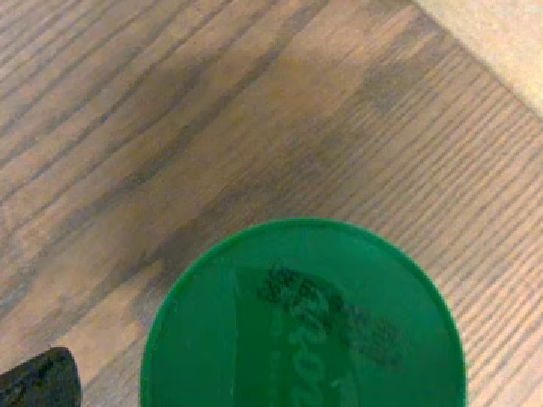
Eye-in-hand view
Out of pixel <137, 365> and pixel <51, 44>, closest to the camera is pixel <137, 365>.
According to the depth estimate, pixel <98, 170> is 8 inches from the camera.
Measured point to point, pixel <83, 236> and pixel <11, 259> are 1 inch apart.
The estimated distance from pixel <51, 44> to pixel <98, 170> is 2 inches.
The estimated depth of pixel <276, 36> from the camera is 8 inches.
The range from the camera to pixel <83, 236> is 7 inches.
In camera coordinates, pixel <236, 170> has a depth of 8 inches.
